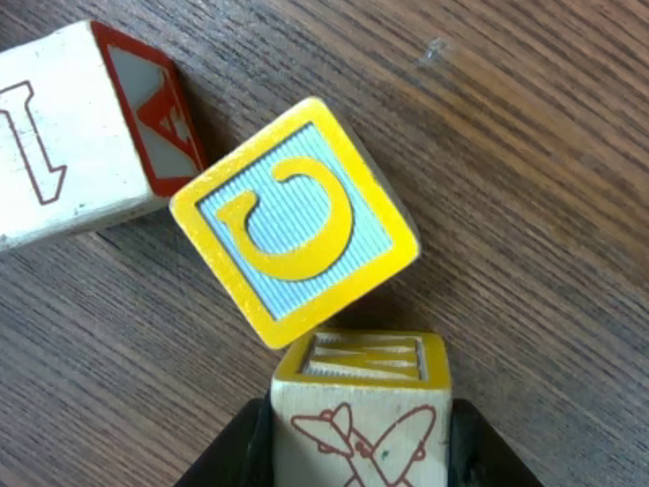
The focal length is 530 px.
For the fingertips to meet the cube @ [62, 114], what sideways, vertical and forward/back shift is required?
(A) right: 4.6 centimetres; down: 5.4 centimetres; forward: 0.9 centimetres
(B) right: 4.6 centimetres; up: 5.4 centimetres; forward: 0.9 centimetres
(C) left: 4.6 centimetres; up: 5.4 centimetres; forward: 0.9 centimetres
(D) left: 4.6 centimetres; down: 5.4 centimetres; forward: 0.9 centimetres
(C) left: 4.6 centimetres; up: 5.4 centimetres; forward: 0.9 centimetres

